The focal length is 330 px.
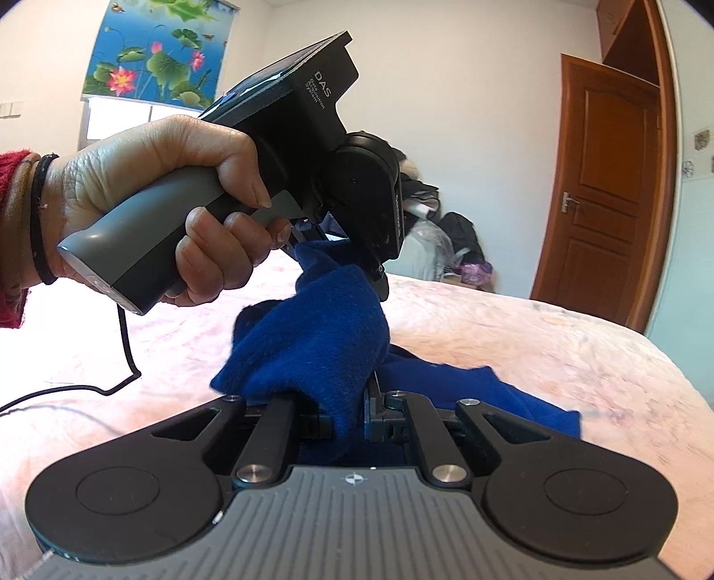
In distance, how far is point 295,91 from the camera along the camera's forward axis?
0.137 metres

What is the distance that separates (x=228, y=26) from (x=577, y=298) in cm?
360.5

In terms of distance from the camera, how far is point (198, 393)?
0.262m

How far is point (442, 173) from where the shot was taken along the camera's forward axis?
2190 mm

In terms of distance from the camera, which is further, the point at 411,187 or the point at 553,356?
the point at 411,187

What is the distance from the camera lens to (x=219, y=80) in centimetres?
226.9

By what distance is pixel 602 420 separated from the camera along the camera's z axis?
265 mm

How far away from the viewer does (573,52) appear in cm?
152.0

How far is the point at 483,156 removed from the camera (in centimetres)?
204.3

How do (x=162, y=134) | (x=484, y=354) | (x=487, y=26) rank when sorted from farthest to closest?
1. (x=487, y=26)
2. (x=484, y=354)
3. (x=162, y=134)

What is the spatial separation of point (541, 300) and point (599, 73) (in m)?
1.746

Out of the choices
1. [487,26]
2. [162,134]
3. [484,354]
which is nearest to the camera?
[162,134]

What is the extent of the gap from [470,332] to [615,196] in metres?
2.126

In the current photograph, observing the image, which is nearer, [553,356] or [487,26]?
[553,356]

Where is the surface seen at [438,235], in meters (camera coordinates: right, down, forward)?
(0.499, -0.381, 1.917)

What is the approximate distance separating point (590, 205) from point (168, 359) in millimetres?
2408

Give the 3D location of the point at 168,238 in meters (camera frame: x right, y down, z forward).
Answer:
(-0.079, -0.026, 0.125)

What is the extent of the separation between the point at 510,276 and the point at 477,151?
0.916 m

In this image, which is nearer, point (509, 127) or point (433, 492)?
point (433, 492)

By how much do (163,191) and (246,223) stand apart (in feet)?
0.147

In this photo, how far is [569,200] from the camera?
6.001 ft

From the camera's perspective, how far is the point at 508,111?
6.169 ft

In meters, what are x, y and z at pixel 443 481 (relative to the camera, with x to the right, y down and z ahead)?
(0.017, 0.034, 0.054)
